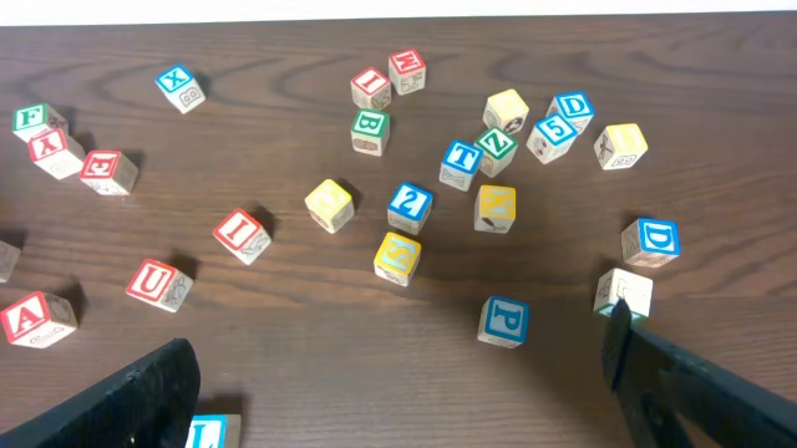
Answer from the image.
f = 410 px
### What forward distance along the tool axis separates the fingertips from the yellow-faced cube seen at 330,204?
about 24.5 centimeters

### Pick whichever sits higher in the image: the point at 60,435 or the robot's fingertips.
the robot's fingertips

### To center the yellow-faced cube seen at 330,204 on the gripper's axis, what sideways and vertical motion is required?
left 5.5 centimeters, down 5.7 centimeters

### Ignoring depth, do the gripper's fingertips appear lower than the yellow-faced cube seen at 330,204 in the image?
yes

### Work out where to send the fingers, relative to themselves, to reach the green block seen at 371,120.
left 2.4 centimeters, up 0.1 centimeters, forward 31.4 centimeters

